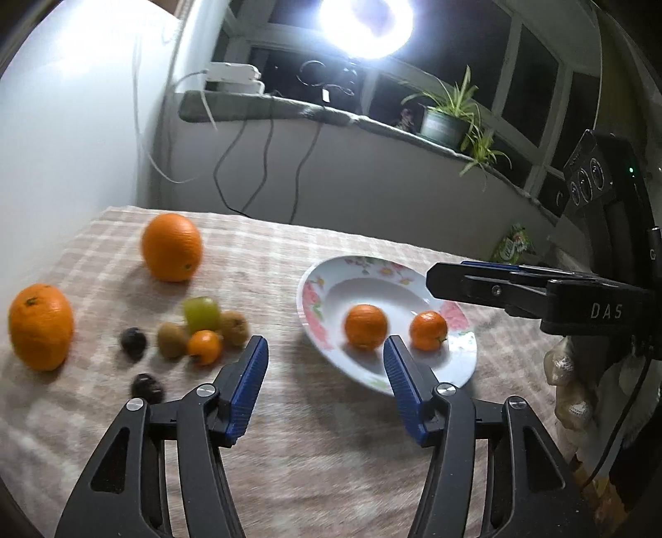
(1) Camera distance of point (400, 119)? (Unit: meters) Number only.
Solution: 1.152
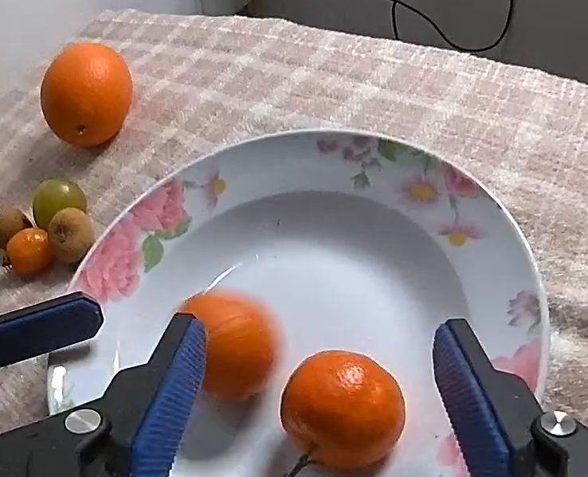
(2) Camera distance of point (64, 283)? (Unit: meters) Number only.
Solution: 0.236
